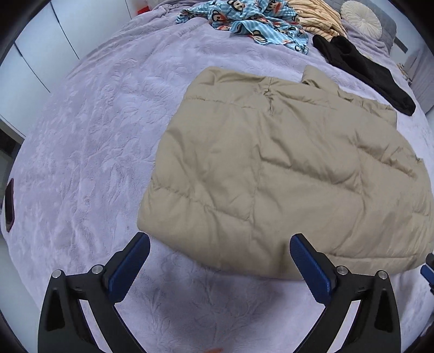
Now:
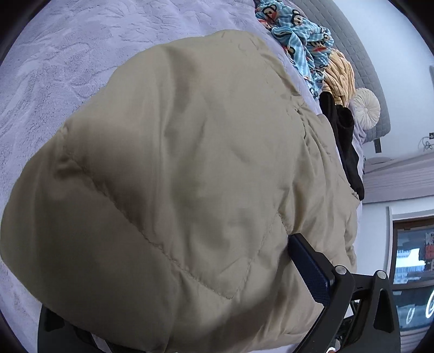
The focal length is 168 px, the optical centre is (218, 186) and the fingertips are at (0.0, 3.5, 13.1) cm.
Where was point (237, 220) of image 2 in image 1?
[226, 176]
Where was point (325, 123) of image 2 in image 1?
[306, 74]
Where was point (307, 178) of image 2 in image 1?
[276, 130]
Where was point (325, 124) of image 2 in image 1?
[307, 74]
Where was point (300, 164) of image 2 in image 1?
[268, 124]
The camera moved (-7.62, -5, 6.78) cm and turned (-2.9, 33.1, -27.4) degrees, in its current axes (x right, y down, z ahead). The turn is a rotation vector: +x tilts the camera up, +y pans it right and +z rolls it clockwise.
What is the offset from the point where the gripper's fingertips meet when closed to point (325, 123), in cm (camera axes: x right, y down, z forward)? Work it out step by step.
Match in image 1: (306, 74)
Lens distortion: too large to triangulate
Depth ≈ 21.7 cm
Right of the camera ≈ 17.2 cm
Down from the camera ≈ -10.0 cm
From the fingertips = (right, down, depth) - fingertips = (17.2, -10.0, 21.7) - (0.0, 3.5, 13.1) = (17.2, -13.5, 8.6) cm
Is that point where the fingertips would close? no
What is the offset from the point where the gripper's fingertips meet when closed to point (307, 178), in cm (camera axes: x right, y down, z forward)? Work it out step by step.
Match in image 1: (276, 130)
Lens distortion: large, but it mostly cancels out here
Without the rotation = (276, 130) rotated by (2.9, -33.1, 27.4) degrees = (200, 134)
Parallax in x = 200 - 307 = -107 px
Pixels from centre = 200 - 218 = -18 px
Depth = (focal length * move right - pixels from centre * move ahead) / parallax = (168 * (-7.62) - (-18) * 6.78) / (-107) = (-1280.16 - (-122.04)) / (-107) = -1158.12 / (-107) = 10.8 cm
Right of the camera ≈ 6.4 cm
Down from the camera ≈ -0.5 cm
From the fingertips = (right, down, depth) - fingertips = (6.4, -0.5, 10.8) - (0.0, 3.5, 13.1) = (6.4, -4.0, -2.3) cm
Is that point where the fingertips would close? no
